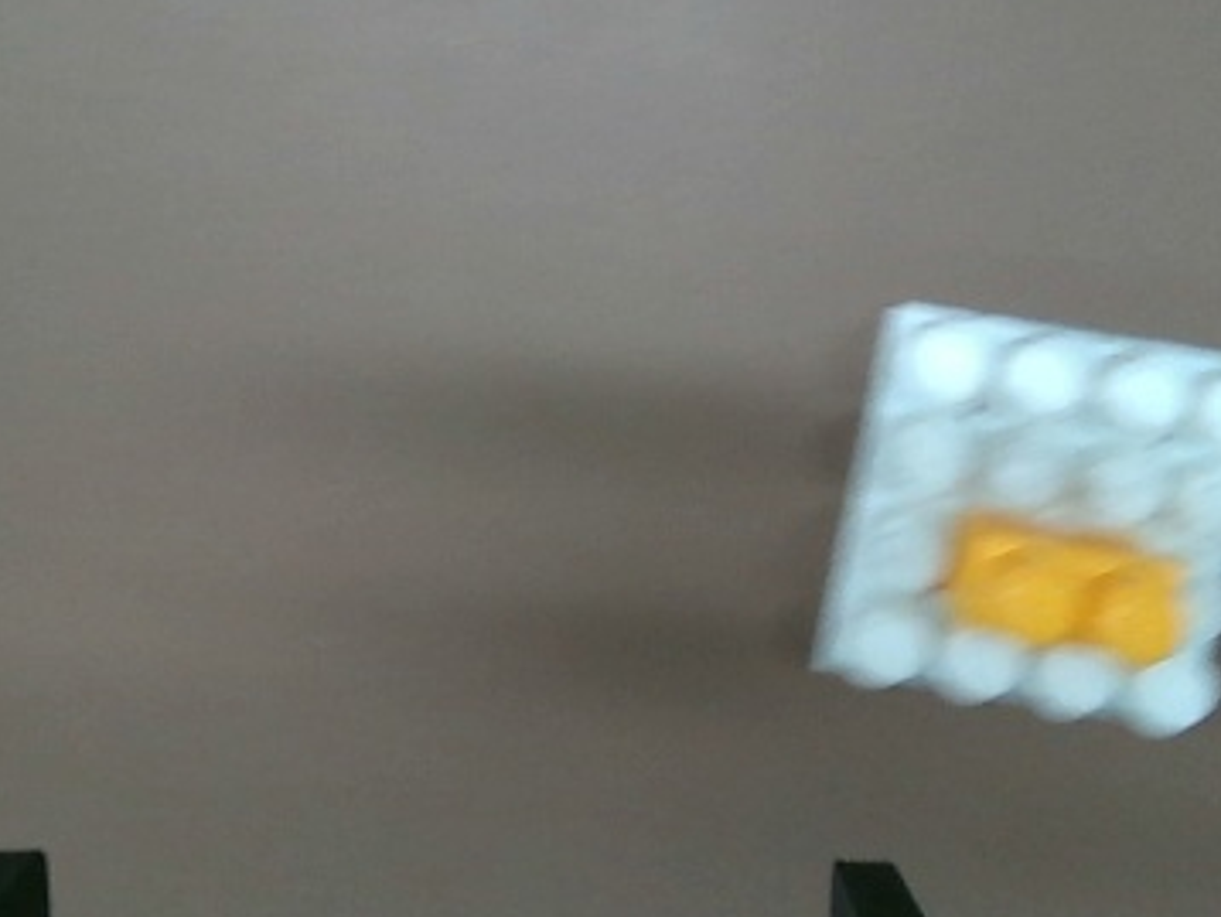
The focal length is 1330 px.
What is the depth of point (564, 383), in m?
0.45
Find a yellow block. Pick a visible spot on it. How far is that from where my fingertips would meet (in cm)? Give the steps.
Where the fingertips would meet: at (446, 886), depth ≈ 16.4 cm
Yellow block: at (1031, 584), depth ≈ 41.0 cm
Ahead = object depth - fingertip depth = 41.0 - 16.4 = 24.6 cm
Right of the fingertips ≈ 16.7 cm
Down from the fingertips ≈ -0.1 cm
Straight-line distance = √(ahead² + right² + down²) = √(24.6² + 16.7² + (-0.1)²) = 29.7 cm
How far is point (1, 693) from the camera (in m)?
0.48
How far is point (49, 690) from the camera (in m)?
0.48
